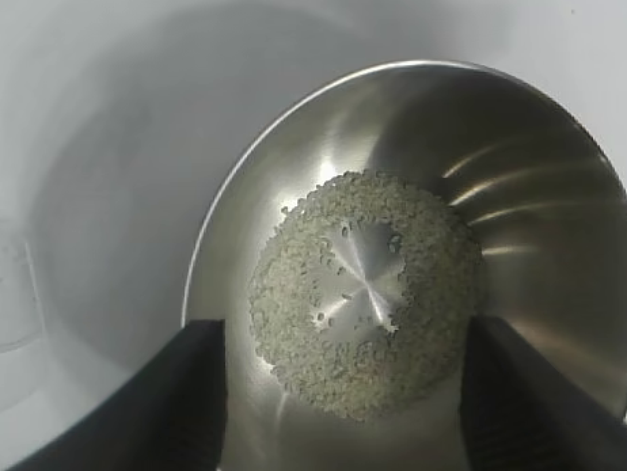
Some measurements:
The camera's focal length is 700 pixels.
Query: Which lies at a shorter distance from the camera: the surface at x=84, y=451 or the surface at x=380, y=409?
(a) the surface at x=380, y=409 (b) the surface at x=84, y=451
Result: b
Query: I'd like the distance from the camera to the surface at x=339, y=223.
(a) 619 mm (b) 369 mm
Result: b
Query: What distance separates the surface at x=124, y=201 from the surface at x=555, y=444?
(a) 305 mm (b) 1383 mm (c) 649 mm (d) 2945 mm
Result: a
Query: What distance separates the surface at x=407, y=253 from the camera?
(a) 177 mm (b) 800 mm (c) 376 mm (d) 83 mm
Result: c
